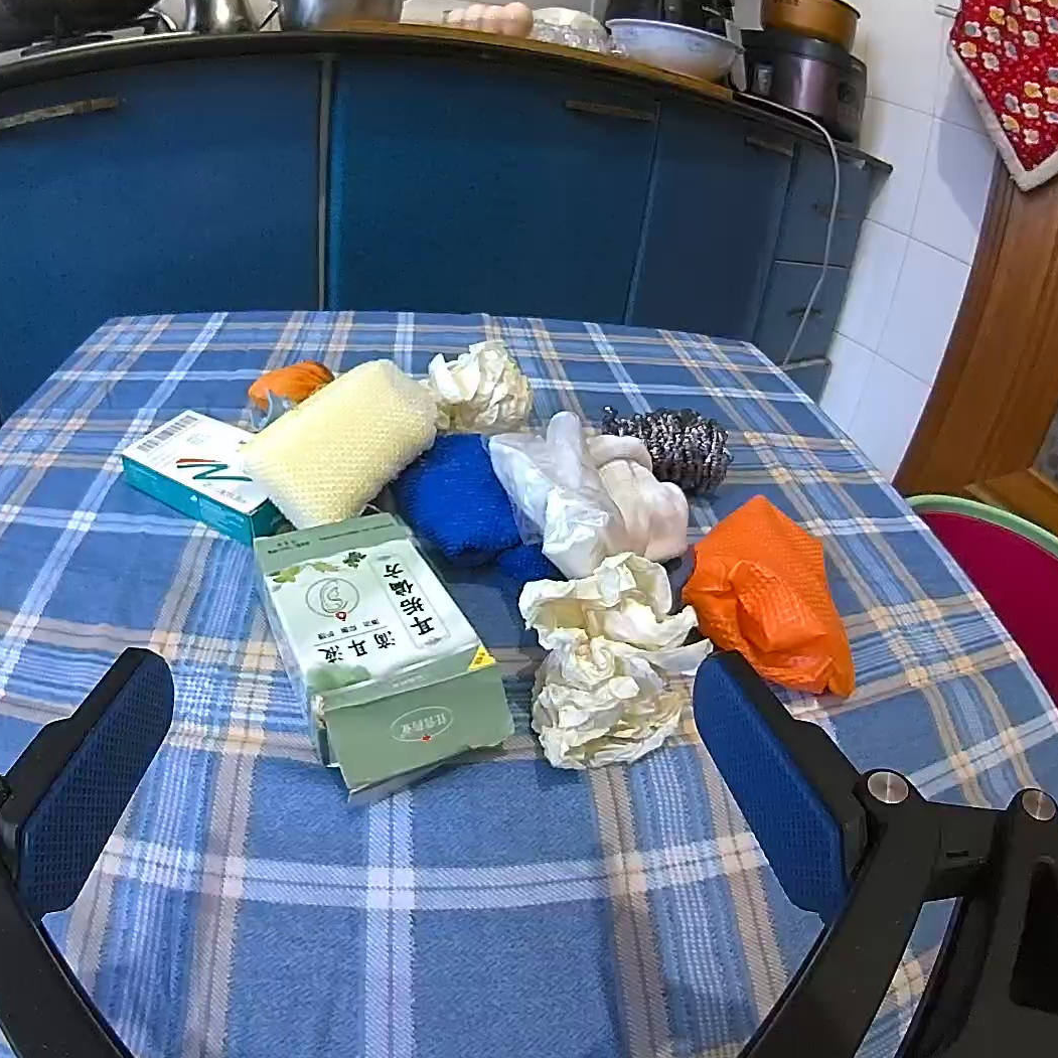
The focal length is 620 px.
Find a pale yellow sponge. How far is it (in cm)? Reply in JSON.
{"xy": [321, 460], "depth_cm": 24.9}
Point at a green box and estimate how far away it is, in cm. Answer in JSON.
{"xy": [394, 706], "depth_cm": 16.9}
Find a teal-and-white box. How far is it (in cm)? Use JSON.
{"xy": [187, 464], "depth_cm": 27.1}
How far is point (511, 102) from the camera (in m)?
0.623
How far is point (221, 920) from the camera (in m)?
0.130
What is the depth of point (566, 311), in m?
0.835
